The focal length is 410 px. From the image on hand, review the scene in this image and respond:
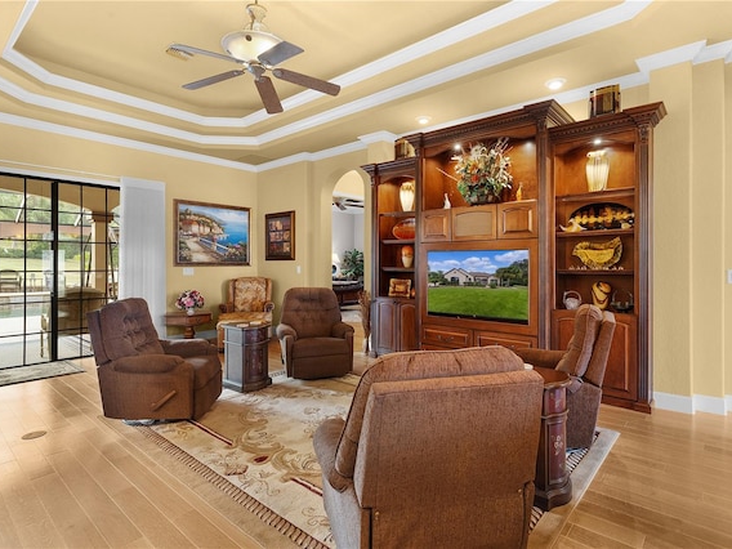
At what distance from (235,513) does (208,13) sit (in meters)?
3.89

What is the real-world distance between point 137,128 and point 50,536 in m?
5.17

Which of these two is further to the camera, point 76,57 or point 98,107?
point 98,107

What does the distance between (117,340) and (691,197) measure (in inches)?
202

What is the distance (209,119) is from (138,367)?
4.02 meters

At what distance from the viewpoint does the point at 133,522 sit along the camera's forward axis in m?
2.19

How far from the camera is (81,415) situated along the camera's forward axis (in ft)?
12.1

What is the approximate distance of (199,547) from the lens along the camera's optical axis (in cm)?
200

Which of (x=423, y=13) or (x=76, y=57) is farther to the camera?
(x=76, y=57)

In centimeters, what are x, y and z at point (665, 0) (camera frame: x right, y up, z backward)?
(215, 196, -292)

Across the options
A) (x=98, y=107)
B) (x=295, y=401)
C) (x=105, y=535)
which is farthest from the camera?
(x=98, y=107)

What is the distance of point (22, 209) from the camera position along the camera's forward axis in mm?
5345

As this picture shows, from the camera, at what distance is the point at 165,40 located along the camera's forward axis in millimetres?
4101

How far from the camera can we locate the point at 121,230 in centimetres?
593

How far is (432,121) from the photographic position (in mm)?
5300

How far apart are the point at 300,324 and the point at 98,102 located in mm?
3692

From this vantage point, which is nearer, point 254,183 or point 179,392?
point 179,392

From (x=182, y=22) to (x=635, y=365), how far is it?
5.11 m

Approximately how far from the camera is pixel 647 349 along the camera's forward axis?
3581 millimetres

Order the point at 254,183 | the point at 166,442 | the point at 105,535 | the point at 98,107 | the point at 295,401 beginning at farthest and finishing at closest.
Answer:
the point at 254,183 > the point at 98,107 > the point at 295,401 > the point at 166,442 > the point at 105,535

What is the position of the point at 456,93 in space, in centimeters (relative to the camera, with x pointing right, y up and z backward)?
(97, 193, -438)

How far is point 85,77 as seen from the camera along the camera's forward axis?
15.9 ft

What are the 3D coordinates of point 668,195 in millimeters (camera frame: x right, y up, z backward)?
(2738, 718, -3692)
